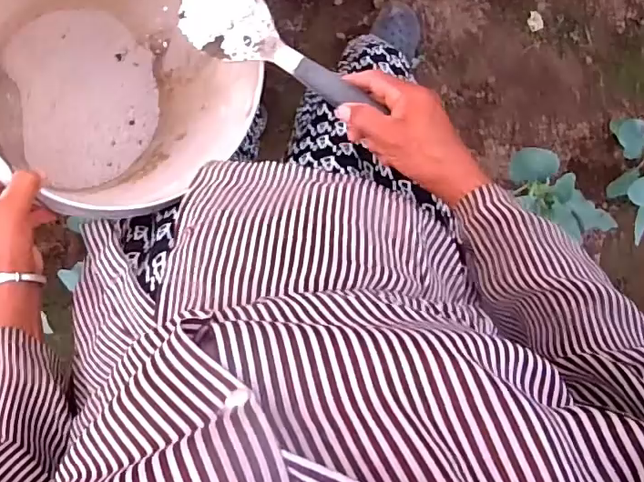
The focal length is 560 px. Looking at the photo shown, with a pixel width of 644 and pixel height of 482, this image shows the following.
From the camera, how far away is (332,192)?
47.2 cm

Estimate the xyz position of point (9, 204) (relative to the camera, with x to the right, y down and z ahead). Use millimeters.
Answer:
(-253, -27, 405)

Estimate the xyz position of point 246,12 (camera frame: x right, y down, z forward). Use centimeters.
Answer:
(-6.6, -21.3, 48.6)

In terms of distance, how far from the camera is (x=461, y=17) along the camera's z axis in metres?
1.15

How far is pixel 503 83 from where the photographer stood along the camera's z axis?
3.941ft

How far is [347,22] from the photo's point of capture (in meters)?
1.12

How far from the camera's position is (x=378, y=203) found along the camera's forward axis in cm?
49.6

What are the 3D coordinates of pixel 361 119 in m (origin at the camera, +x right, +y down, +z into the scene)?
(0.034, -0.098, 0.450)

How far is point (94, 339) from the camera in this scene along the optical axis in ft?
1.31

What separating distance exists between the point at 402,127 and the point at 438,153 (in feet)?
0.12

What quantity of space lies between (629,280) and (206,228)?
1.50 m

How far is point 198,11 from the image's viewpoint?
18.66 inches

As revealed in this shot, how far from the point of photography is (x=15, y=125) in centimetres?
70.9

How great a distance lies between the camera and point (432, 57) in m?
1.18
